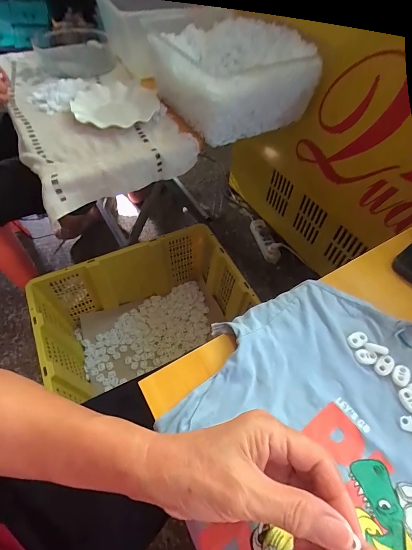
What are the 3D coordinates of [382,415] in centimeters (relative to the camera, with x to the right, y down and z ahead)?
(16.9, 13.4, 28.3)

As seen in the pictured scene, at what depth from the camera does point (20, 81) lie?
28.59 inches

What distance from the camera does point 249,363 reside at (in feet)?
0.979

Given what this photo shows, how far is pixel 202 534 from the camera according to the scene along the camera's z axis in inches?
9.04

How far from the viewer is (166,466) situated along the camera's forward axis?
0.194 metres

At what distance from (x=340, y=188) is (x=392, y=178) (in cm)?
18.9

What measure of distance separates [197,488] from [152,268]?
2.394ft

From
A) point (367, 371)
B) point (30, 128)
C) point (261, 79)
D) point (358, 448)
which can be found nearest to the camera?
point (358, 448)

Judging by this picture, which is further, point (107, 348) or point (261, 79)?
point (107, 348)

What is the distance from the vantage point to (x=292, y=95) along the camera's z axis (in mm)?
601

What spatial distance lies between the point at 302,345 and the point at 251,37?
0.696 meters

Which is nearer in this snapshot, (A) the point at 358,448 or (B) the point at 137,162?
(A) the point at 358,448

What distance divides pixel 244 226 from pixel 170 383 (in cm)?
89.4

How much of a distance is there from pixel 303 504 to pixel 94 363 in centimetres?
74.3

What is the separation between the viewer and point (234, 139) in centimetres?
61.6

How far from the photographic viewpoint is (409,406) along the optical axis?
0.929 feet

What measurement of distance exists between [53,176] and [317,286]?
19.00 inches

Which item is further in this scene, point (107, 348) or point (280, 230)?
point (280, 230)

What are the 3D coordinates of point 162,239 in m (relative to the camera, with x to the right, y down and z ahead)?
(-0.117, -0.095, 0.784)

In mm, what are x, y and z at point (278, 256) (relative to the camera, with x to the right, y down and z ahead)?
(251, -64, 1028)

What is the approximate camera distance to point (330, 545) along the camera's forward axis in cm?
16.6

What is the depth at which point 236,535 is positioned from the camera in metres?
0.228

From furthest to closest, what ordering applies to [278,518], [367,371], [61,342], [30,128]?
1. [61,342]
2. [30,128]
3. [367,371]
4. [278,518]
